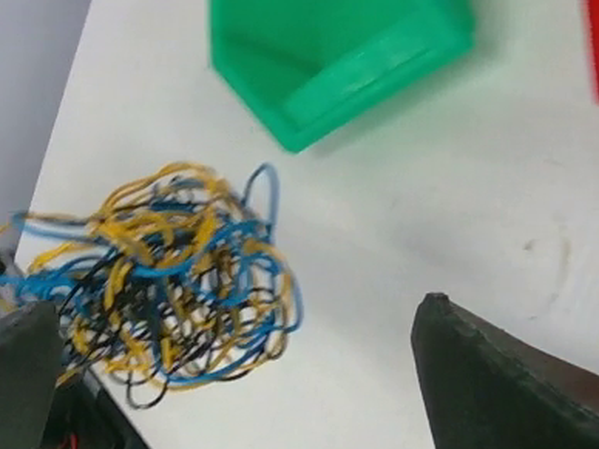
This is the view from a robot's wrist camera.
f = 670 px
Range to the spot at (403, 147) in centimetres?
Approximately 35.1 centimetres.
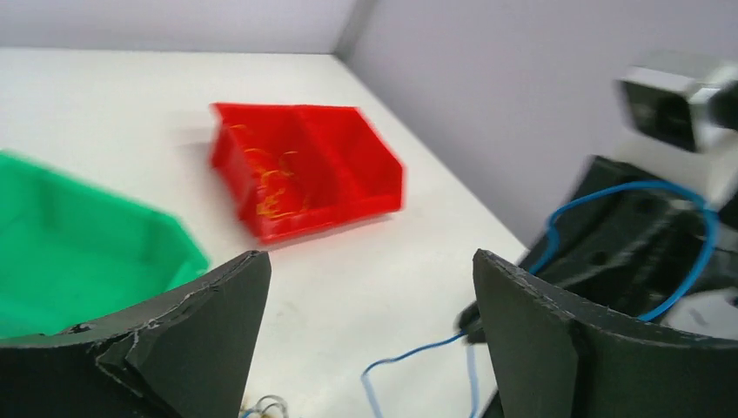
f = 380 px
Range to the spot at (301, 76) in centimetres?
Approximately 76.5 centimetres.
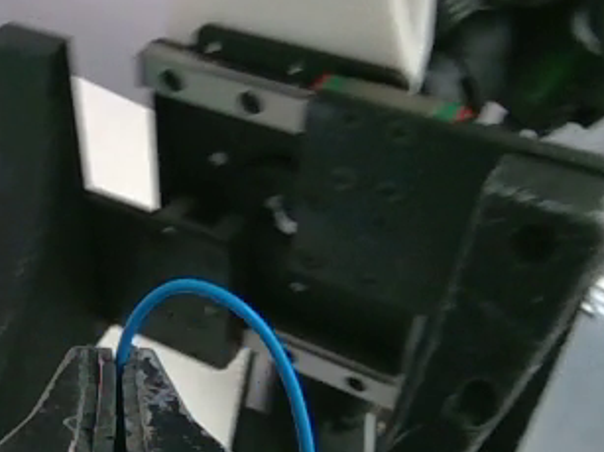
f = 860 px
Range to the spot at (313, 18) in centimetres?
Approximately 17.7 centimetres.
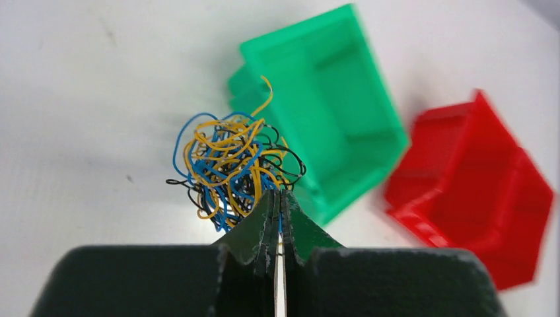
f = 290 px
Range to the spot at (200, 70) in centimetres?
Approximately 26.8 centimetres.
